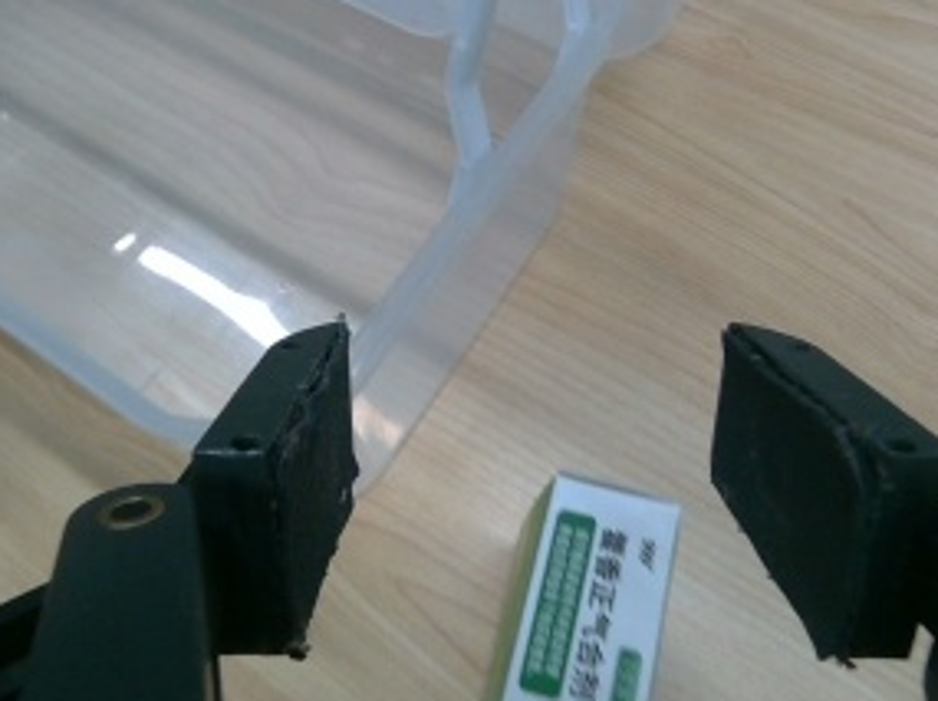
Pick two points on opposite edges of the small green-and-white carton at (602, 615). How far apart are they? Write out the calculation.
Real size ≈ 2.7 cm
Edges: (525, 596), (659, 629)
Size in pixels = √((659 - 525)² + (629 - 596)²) = 138 px
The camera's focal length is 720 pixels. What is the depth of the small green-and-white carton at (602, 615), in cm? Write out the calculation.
Depth = focal length × real size / size in pixels = 720 × 2.7 / 138 = 14.1 cm
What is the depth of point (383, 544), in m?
0.238
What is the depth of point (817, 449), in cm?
7.8
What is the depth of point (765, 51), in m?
0.337
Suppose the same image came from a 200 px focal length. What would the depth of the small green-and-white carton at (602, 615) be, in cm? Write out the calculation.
Depth = focal length × real size / size in pixels = 200 × 2.7 / 138 = 3.9 cm
